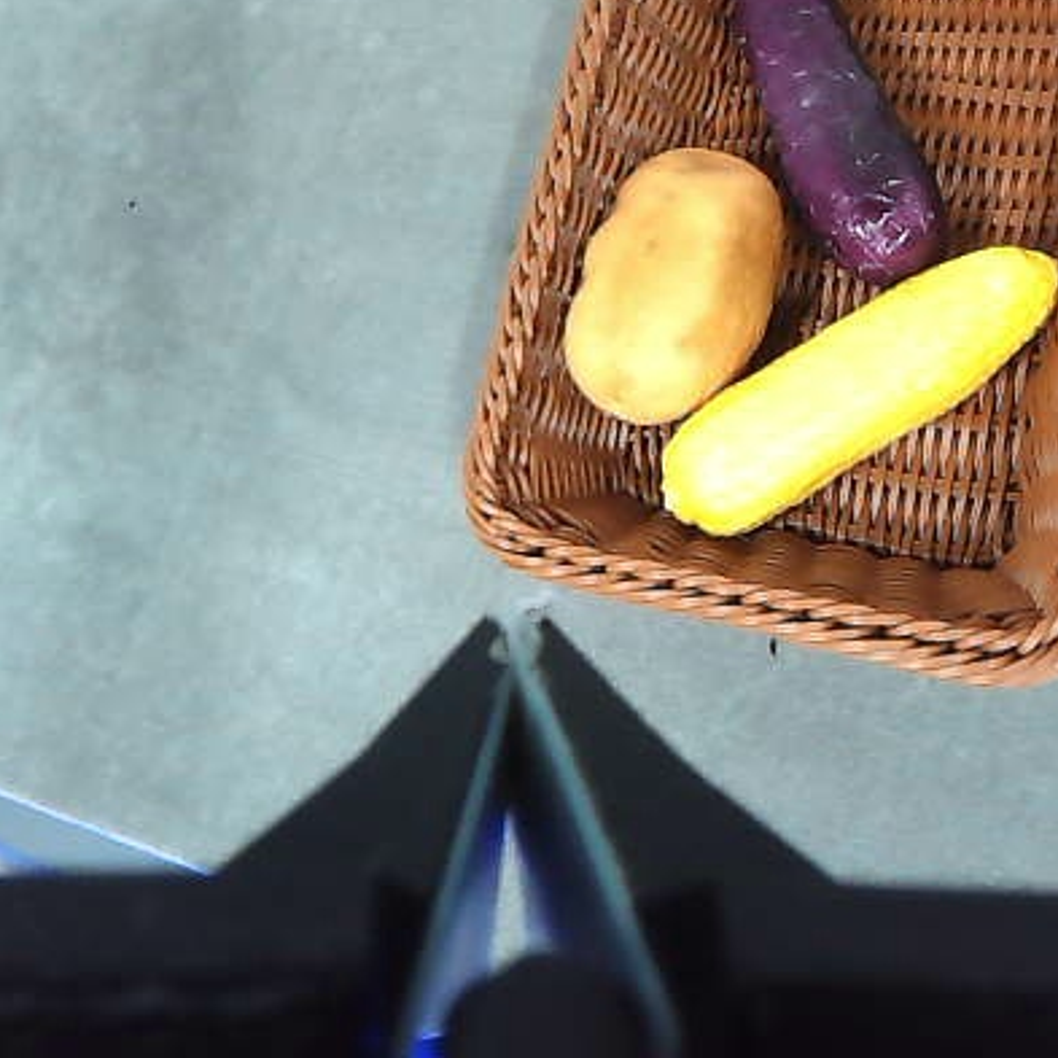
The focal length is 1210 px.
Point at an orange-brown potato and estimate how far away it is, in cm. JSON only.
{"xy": [677, 281], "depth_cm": 36.3}
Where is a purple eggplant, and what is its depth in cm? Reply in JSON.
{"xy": [825, 106], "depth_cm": 38.1}
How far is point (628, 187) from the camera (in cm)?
38.4
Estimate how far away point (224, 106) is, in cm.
53.4
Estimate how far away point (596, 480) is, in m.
0.410
